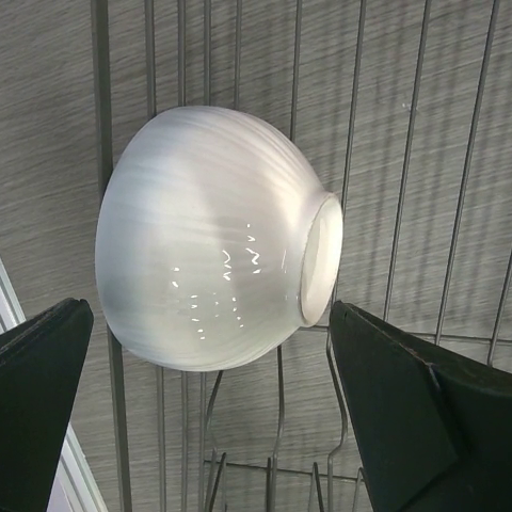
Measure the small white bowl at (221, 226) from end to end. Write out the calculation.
Real size ≈ 10.1 cm
Edge pixels: (195, 371), (242, 114)
Apparent size = √((242 - 195)² + (371 - 114)²) = 261 px
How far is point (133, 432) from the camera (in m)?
0.317
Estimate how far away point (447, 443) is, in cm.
7.6
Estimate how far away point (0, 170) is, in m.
0.273
